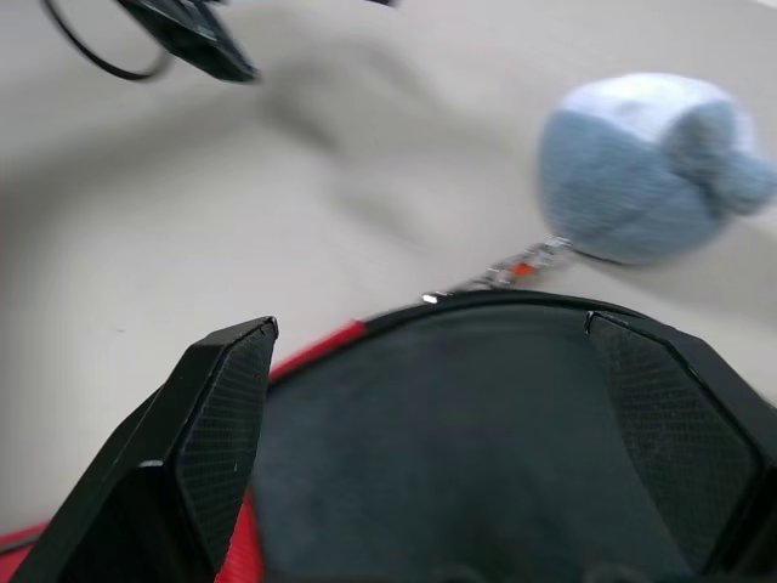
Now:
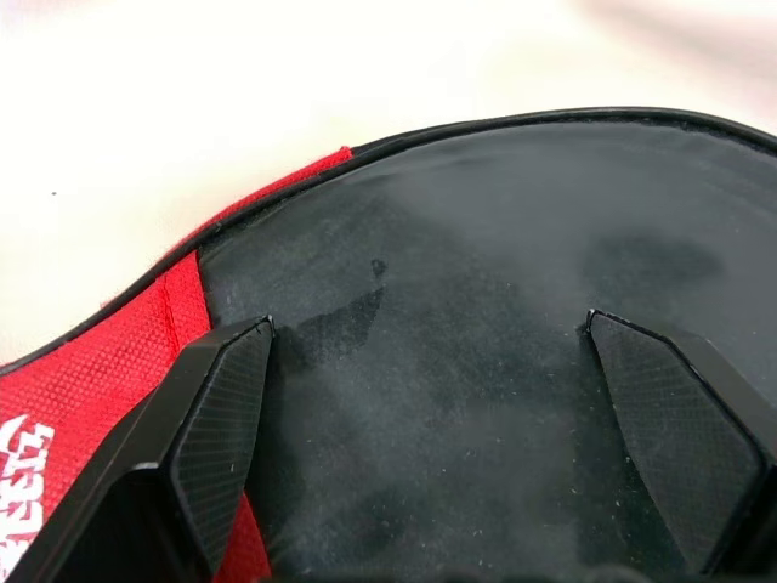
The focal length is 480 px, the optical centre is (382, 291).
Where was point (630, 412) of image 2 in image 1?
on the gripper
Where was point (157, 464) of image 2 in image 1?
on the gripper
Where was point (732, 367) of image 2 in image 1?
on the gripper
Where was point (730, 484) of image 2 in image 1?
on the gripper
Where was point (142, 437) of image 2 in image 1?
on the gripper
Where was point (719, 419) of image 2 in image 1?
on the gripper
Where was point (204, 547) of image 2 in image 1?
on the gripper
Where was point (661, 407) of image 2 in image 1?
on the gripper
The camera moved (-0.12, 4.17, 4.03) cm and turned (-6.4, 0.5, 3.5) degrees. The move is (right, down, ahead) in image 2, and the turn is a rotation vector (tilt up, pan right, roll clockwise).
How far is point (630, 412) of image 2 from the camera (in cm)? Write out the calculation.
In image 1: it moves with the camera, so can't triangulate
Estimated depth ≈ 8.6 cm
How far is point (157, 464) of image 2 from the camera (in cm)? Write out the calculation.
In image 1: it moves with the camera, so can't triangulate
Estimated depth ≈ 5.8 cm
